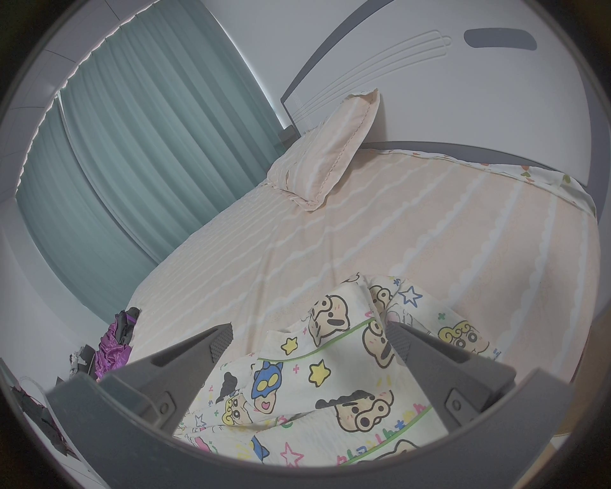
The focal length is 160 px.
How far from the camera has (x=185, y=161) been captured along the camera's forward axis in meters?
1.097

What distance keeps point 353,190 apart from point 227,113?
1.418 metres

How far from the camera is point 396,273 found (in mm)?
192

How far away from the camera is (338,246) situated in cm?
27.7

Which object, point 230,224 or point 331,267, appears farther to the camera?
point 230,224

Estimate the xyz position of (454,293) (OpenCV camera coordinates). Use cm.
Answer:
(16.2, 5.2, 13.6)

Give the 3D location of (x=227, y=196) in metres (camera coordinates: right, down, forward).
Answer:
(-0.703, -0.437, 1.376)

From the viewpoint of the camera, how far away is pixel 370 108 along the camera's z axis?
0.391m

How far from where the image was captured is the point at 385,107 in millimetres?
383

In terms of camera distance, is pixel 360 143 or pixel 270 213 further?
pixel 270 213

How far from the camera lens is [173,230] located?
1280mm

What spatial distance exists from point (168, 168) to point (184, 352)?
1641 millimetres

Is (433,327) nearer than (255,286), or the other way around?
(433,327)

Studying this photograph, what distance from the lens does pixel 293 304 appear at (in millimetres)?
233

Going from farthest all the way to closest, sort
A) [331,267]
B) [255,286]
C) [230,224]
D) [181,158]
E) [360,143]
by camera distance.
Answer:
[181,158], [230,224], [360,143], [255,286], [331,267]

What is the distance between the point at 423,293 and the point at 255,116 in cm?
168.0

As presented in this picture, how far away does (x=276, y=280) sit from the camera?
0.940 ft

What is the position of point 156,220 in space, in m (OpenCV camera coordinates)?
(-1.354, -0.223, 1.178)

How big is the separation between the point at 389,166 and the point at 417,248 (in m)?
0.309

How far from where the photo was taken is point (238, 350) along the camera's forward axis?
21.3cm

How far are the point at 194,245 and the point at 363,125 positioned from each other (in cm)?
98.2

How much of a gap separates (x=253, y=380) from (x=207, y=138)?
1596mm

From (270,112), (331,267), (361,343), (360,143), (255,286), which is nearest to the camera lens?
(361,343)
